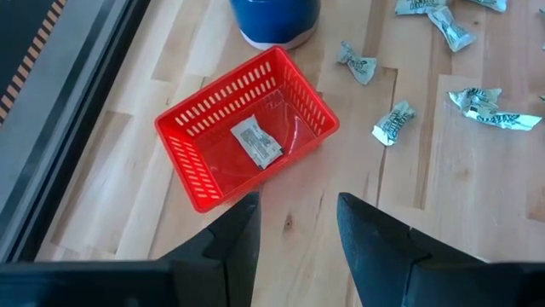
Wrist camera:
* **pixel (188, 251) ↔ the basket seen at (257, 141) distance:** 0.248 m
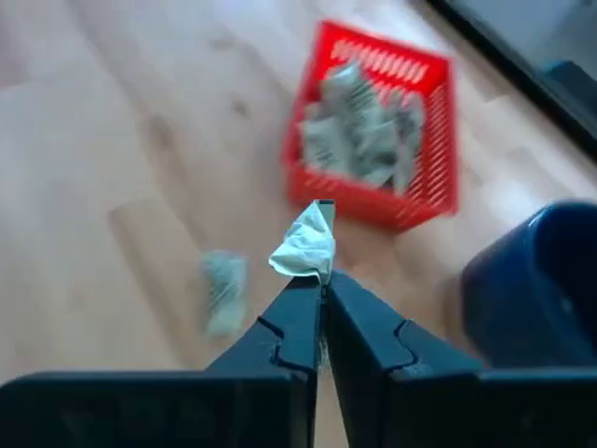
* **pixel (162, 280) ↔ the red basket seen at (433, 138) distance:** 0.218 m
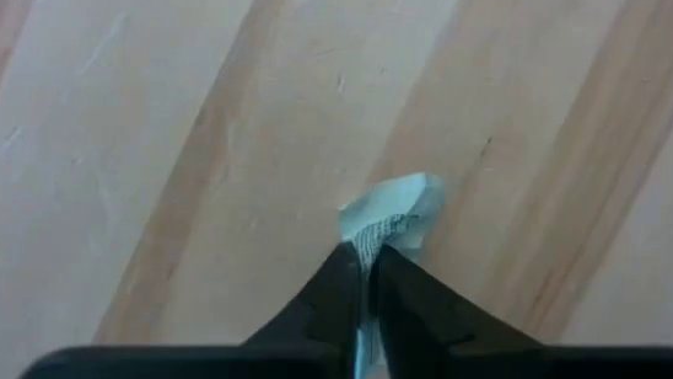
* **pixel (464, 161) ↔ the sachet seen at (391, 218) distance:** 0.026 m
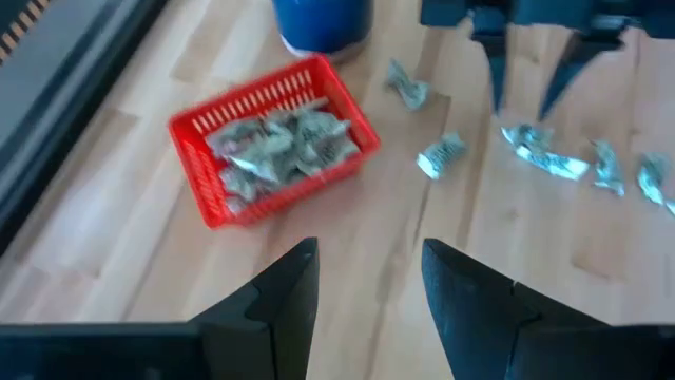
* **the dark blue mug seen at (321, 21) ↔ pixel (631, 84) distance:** 0.327 m
